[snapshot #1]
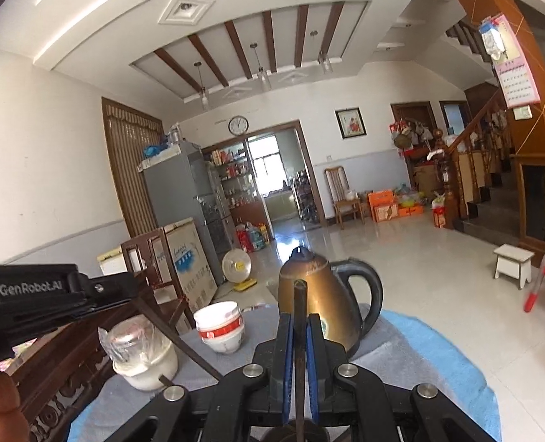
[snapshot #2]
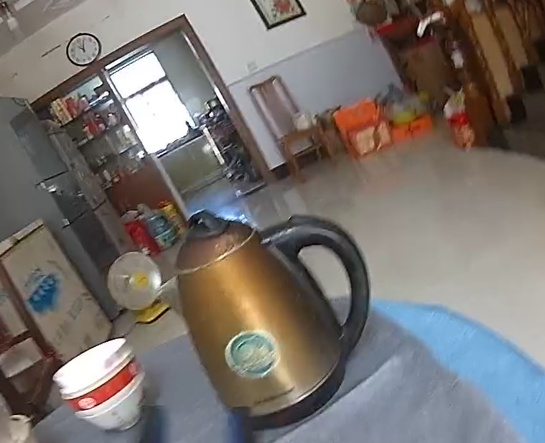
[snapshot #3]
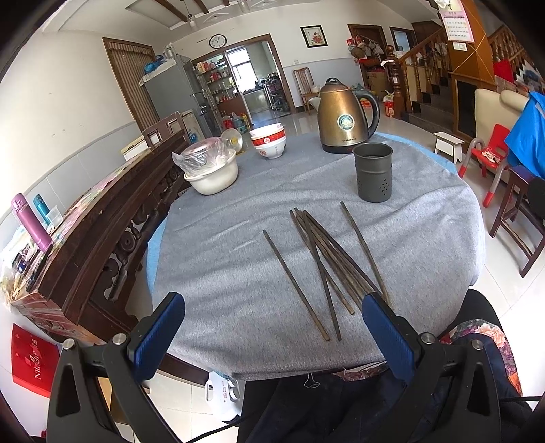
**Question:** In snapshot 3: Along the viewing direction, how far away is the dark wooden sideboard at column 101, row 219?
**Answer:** approximately 0.38 metres

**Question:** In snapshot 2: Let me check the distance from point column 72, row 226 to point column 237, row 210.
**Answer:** approximately 1.78 metres

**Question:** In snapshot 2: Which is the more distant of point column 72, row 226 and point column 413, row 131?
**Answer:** point column 413, row 131

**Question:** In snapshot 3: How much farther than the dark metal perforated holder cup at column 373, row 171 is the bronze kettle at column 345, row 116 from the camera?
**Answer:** approximately 0.17 metres

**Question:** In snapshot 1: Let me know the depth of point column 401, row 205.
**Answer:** approximately 3.86 metres

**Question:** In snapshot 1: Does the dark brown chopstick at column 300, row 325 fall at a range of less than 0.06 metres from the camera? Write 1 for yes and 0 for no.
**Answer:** 0

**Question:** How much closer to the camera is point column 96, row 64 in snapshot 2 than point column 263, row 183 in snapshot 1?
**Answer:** 0.79 metres

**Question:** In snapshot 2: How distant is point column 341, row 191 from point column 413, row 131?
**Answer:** approximately 1.24 metres

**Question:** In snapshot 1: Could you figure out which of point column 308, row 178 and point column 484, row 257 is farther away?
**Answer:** point column 308, row 178

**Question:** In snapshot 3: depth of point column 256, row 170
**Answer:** approximately 0.65 metres

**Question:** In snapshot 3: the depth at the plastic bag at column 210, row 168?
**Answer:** approximately 0.56 metres

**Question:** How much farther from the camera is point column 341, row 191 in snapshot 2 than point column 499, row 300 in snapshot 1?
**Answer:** 2.33 metres

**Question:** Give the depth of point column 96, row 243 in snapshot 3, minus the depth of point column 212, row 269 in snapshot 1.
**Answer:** -2.53 metres

